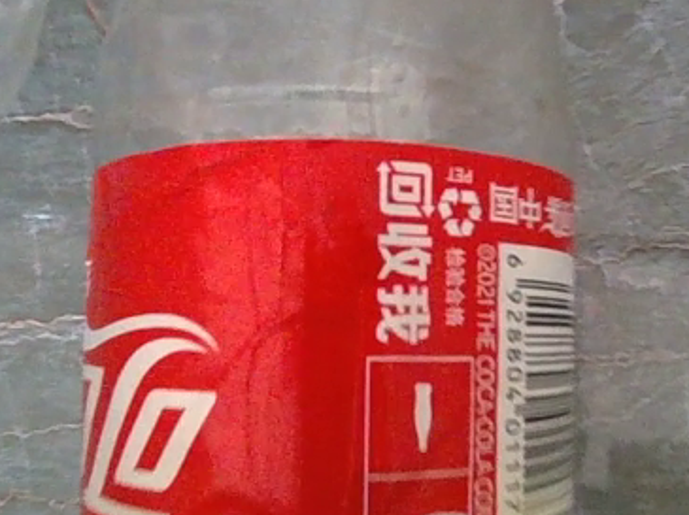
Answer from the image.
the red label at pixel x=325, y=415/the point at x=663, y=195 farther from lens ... point at x=663, y=195
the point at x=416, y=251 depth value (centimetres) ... 7.0
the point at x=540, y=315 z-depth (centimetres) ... 7.6
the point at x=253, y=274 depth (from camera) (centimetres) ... 7.0
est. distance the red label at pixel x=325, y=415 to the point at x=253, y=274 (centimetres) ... 1.5
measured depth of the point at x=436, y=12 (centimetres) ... 7.7
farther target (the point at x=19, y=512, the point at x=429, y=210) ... point at x=19, y=512
